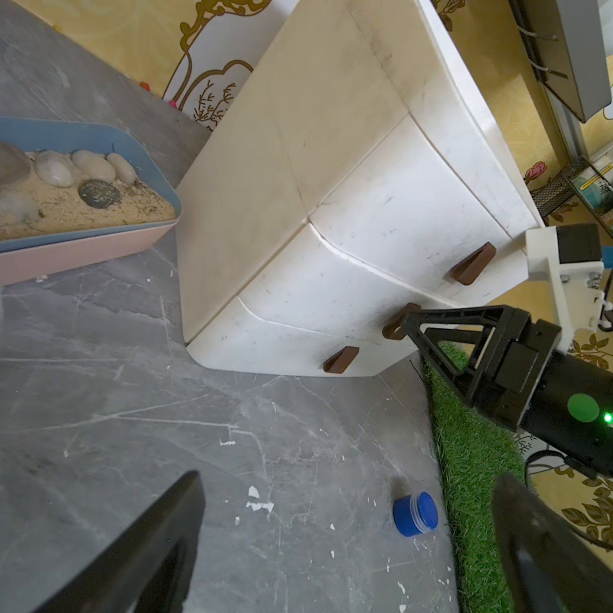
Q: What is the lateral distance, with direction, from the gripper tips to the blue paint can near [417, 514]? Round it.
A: 7 centimeters right.
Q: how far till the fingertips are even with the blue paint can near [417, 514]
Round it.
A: 15 centimeters.
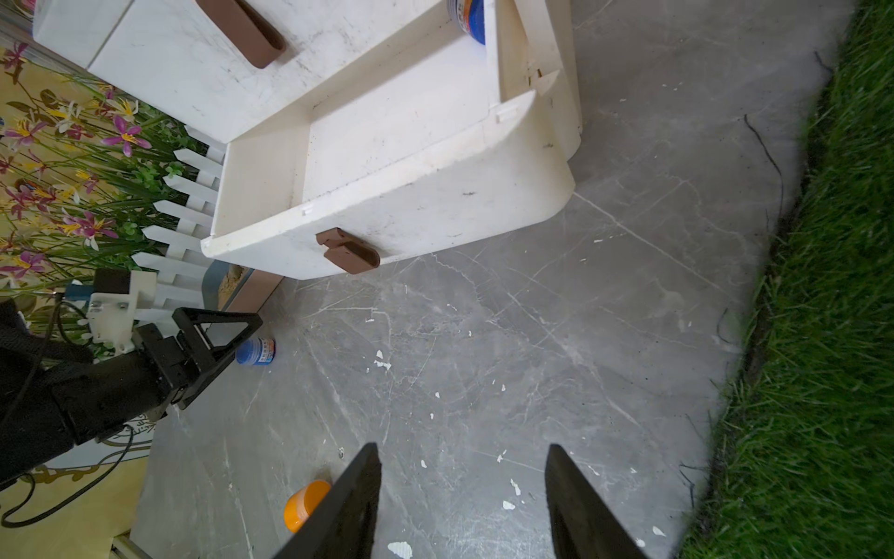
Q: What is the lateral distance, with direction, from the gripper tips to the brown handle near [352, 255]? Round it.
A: 7 centimeters left.
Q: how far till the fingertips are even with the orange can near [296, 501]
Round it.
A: 11 centimeters.
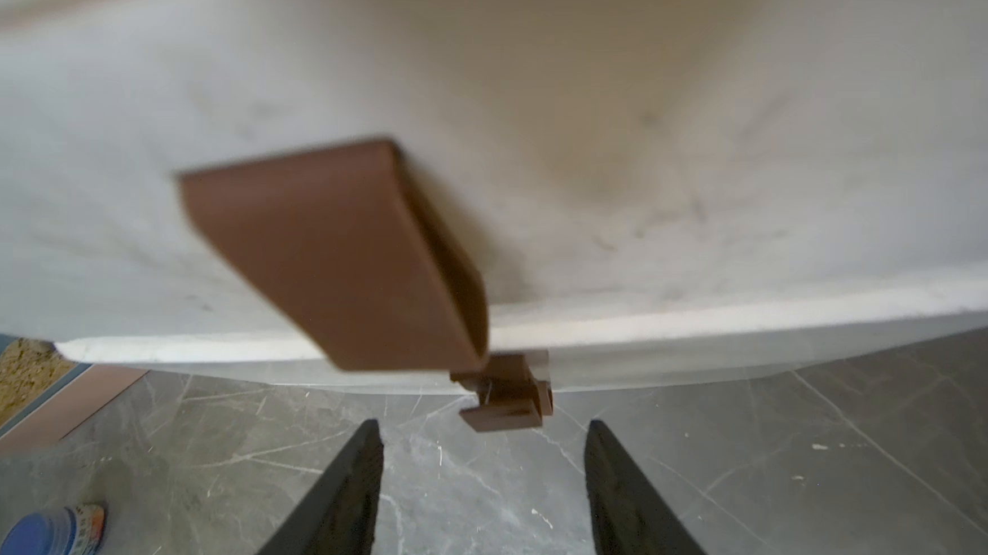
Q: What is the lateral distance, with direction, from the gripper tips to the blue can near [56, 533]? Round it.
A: 24 centimeters left.
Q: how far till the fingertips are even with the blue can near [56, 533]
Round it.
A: 6 centimeters.
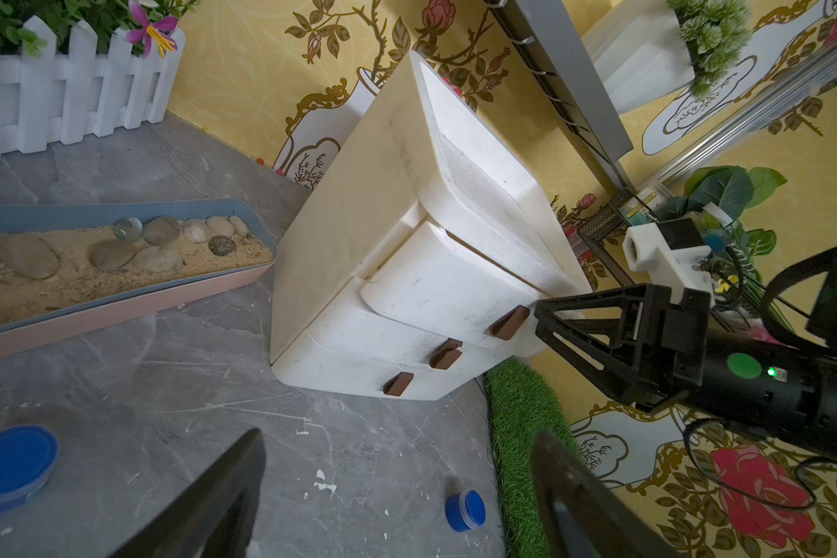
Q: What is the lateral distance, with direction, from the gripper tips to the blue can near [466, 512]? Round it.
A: 8 centimeters right.
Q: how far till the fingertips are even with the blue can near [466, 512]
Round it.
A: 13 centimeters.
